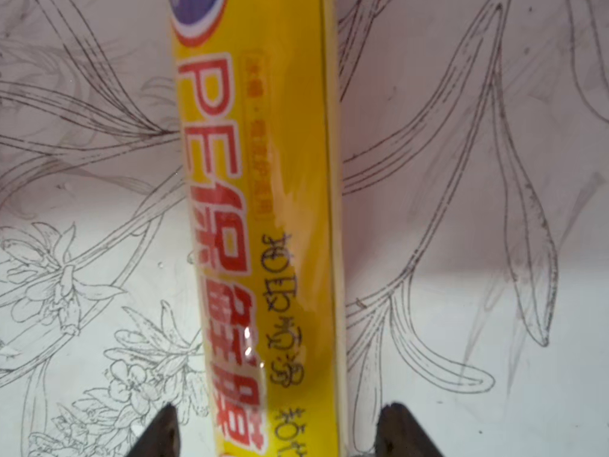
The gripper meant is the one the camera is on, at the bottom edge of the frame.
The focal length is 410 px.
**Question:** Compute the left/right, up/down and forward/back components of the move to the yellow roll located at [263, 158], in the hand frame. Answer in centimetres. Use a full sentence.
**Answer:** The gripper-frame move from the fingertips to the yellow roll located at [263, 158] is 0.5 cm left, 5.6 cm up and 1.9 cm forward.

